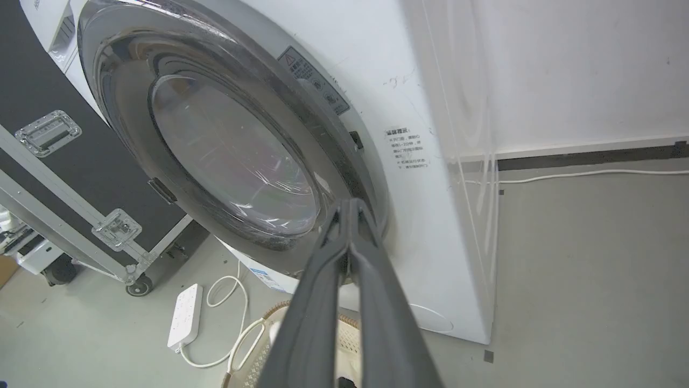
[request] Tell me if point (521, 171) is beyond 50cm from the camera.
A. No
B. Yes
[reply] B.
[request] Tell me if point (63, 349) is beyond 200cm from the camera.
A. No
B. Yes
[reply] A.
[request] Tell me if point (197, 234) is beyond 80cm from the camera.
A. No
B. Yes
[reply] B.
